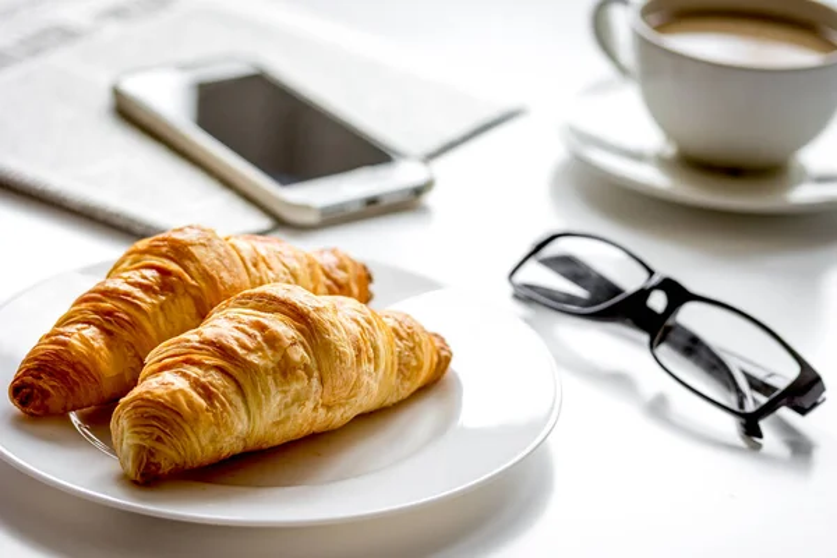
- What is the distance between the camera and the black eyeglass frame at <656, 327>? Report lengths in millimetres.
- Roughly 718 mm from the viewpoint.
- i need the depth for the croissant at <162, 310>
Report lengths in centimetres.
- It's roughly 61.8 cm from the lens.
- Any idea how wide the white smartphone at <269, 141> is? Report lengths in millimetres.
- 48 mm
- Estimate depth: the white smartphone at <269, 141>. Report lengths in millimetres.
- Somewhere near 809 mm.
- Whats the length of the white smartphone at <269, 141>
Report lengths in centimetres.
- around 13.3 cm
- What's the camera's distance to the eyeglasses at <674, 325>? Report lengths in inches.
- I'd say 28.4 in.
